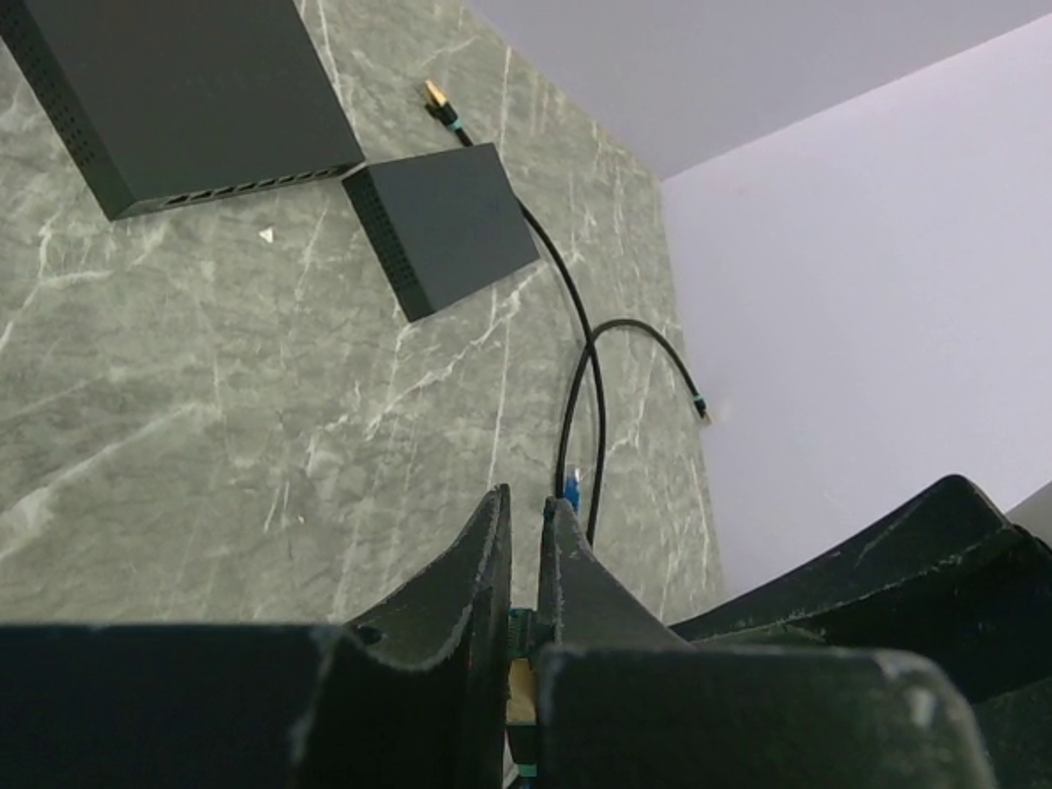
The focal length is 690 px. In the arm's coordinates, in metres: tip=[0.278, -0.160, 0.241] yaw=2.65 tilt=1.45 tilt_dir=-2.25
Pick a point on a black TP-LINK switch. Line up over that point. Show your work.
Black TP-LINK switch: at (179, 101)
Going straight down, the gripper lands at: (58, 616)
Offset right in the image ≈ -0.034 m, ignoring height (the point only appears right of the landing spot because of the viewpoint)
Offset up in the image ≈ 0.231 m
Image right, in the arm's axes = (cos(yaw), sin(yaw)) = (cos(2.65), sin(2.65)) = (-0.882, 0.472)
Image up, in the arm's axes = (-sin(yaw), cos(yaw)) = (-0.472, -0.882)
Move = offset right · image right + offset up · image up = -0.034 · (-0.882, 0.472) + 0.231 · (-0.472, -0.882) = (-0.079, -0.220) m
Target = tip + move = (0.278, -0.160) + (-0.079, -0.220) = (0.199, -0.380) m
Distance to move = √((-0.079)² + (-0.220)²) = 0.234 m
Lined up before moving (within 0.02 m)? 0.234 ≥ 0.02, so no
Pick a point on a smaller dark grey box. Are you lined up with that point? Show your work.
Smaller dark grey box: at (442, 212)
Going straight down, the gripper lands at: (58, 616)
Offset right in the image ≈ 0.137 m
Offset up in the image ≈ 0.296 m
Image right, in the arm's axes = (cos(yaw), sin(yaw)) = (cos(2.65), sin(2.65)) = (-0.882, 0.472)
Image up, in the arm's axes = (-sin(yaw), cos(yaw)) = (-0.472, -0.882)
Move = offset right · image right + offset up · image up = 0.137 · (-0.882, 0.472) + 0.296 · (-0.472, -0.882) = (-0.261, -0.196) m
Target = tip + move = (0.278, -0.160) + (-0.261, -0.196) = (0.017, -0.356) m
Distance to move = √((-0.261)² + (-0.196)²) = 0.326 m
Lined up (within 0.02 m)? 0.326 ≥ 0.02, so no
